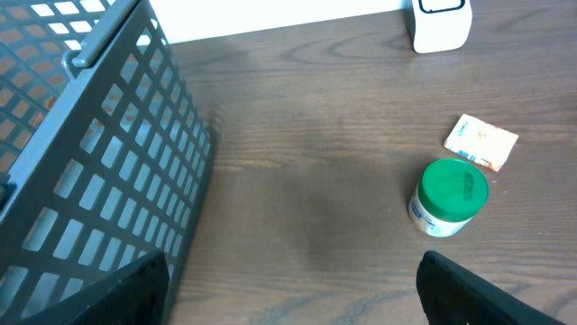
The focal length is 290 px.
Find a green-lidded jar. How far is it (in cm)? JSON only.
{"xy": [449, 198], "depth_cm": 30.3}
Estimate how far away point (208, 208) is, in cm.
43.7
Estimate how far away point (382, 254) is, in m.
0.364
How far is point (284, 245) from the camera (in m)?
0.390
